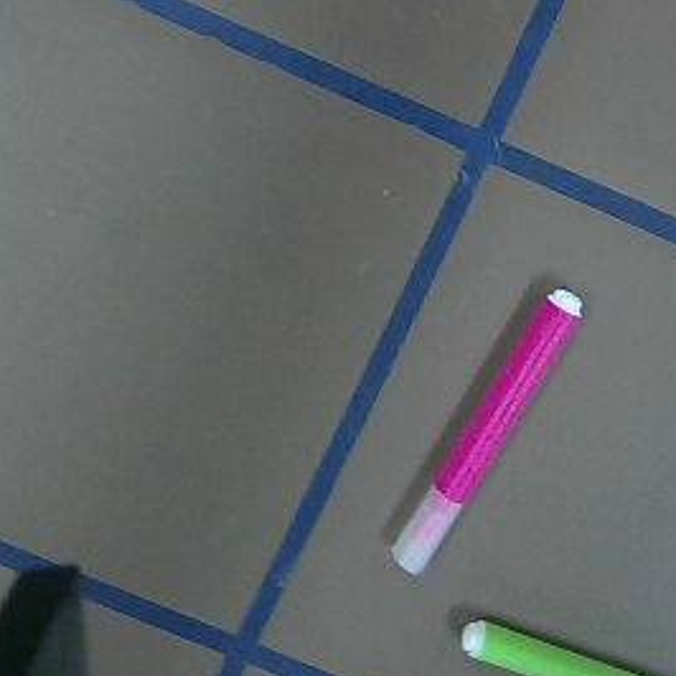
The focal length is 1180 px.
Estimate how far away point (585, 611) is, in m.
0.505
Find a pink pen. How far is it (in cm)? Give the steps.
Pixel: (550, 334)
Edges: (402, 568), (573, 294)
Size in pixels = sqrt((573 - 402)^2 + (568 - 294)^2) = 323 px
True size: about 13.7 cm
Distance from the camera = focal length * true size / size in pixels = 1180 * 13.7 / 323 = 50.0 cm
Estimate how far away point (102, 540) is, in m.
0.499
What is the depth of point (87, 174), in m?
0.475
